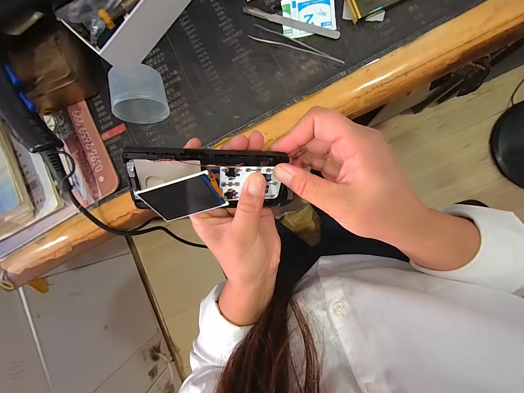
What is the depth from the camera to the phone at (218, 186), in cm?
18.9
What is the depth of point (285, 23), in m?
0.29
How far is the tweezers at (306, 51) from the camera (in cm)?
29.3
